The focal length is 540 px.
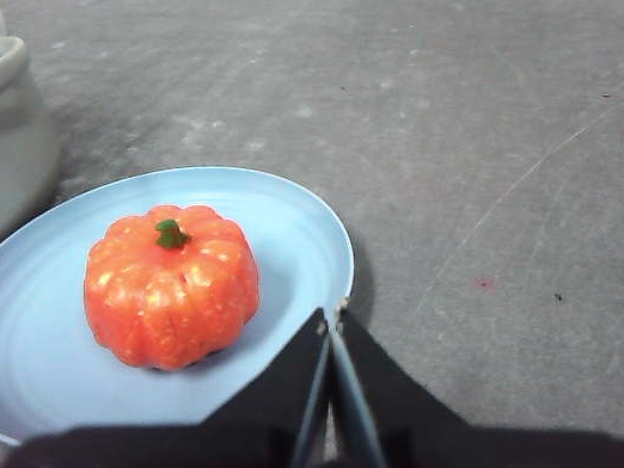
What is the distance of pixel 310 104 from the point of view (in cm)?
47.2

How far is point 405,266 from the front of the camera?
30.4 centimetres

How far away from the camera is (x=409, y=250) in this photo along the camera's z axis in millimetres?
315

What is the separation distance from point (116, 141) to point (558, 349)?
362mm

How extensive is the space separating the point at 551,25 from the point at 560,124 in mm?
228

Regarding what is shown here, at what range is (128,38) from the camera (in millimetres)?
647

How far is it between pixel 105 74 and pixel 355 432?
55.7 centimetres

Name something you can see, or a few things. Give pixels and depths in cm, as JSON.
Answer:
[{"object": "pumpkin", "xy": [171, 285], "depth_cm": 22.9}, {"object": "plate", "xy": [11, 338], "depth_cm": 27.9}]

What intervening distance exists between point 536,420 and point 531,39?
44.3 cm

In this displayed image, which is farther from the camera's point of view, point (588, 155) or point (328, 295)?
point (588, 155)

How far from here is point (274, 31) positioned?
0.628m

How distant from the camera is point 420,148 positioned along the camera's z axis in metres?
0.400

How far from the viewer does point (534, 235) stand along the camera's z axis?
314 millimetres

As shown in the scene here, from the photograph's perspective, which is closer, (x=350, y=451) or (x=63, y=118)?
(x=350, y=451)

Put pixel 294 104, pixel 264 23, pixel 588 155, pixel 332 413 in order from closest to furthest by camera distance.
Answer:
pixel 332 413 → pixel 588 155 → pixel 294 104 → pixel 264 23

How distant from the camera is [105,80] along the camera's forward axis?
21.67 inches

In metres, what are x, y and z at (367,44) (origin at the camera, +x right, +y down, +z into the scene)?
(0.060, -0.204, 0.574)

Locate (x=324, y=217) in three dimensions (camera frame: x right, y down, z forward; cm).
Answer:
(0.7, -0.9, 31.1)
